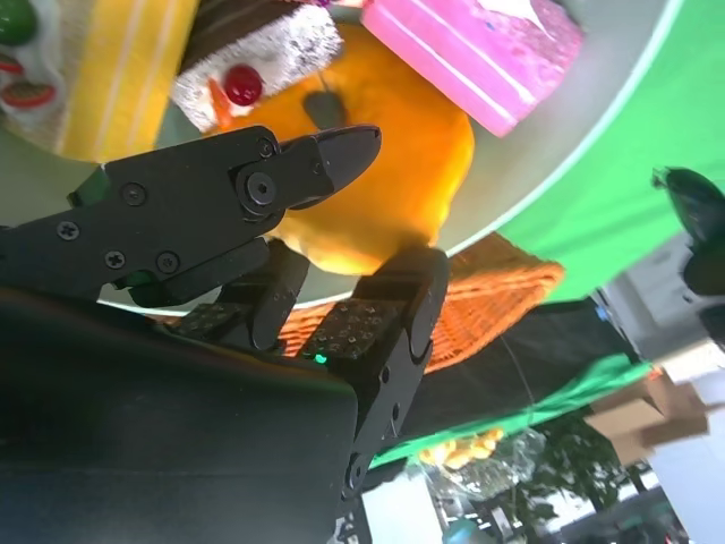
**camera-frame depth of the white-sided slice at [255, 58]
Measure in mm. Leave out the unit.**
148

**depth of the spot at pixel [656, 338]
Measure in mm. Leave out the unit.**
1864

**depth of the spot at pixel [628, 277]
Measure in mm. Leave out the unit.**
1956

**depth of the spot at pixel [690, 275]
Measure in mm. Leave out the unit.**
172

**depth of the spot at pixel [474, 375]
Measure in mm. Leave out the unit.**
970

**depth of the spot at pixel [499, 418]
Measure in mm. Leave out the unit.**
957

